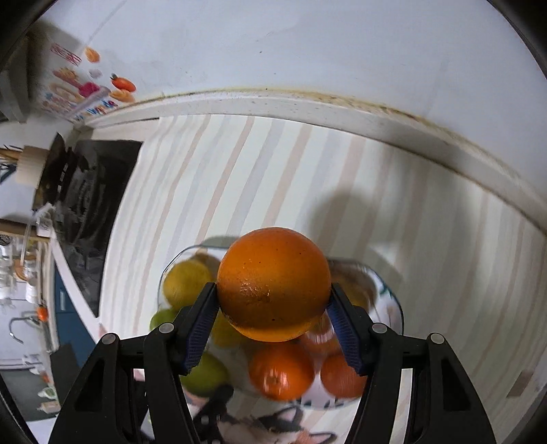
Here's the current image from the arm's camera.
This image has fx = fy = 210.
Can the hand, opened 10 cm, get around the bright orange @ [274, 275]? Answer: Yes.
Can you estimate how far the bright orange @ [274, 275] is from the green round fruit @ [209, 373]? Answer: Around 14.4 cm.
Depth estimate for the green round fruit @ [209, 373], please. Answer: Depth: 15.8 cm.
